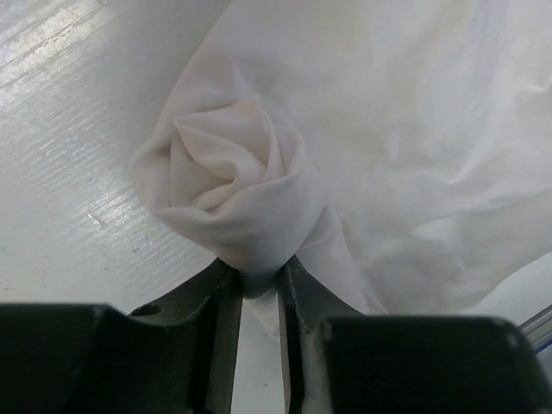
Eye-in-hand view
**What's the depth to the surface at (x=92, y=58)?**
116 mm

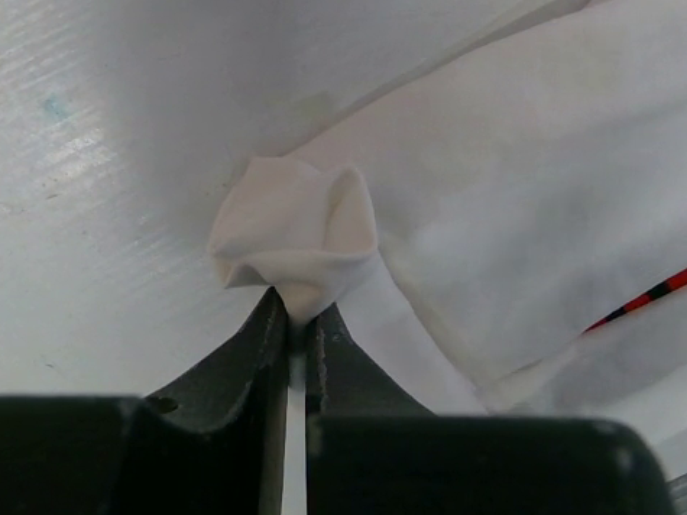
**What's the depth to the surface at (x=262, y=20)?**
118 mm

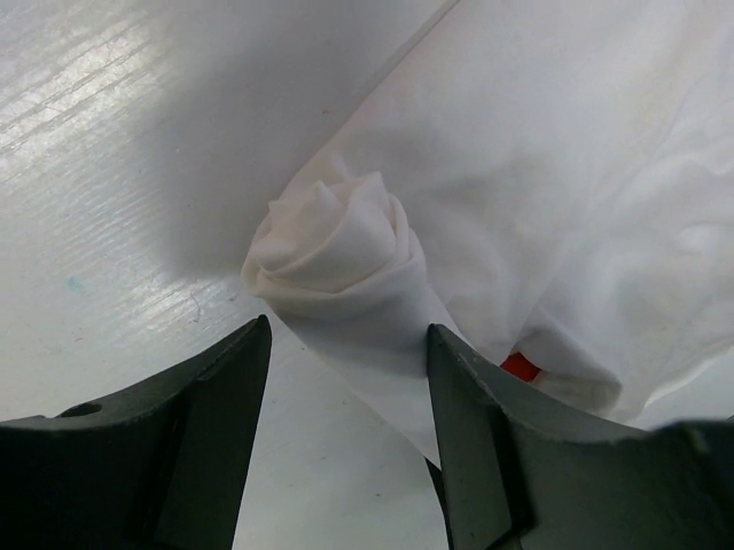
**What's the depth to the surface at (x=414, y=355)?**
164 mm

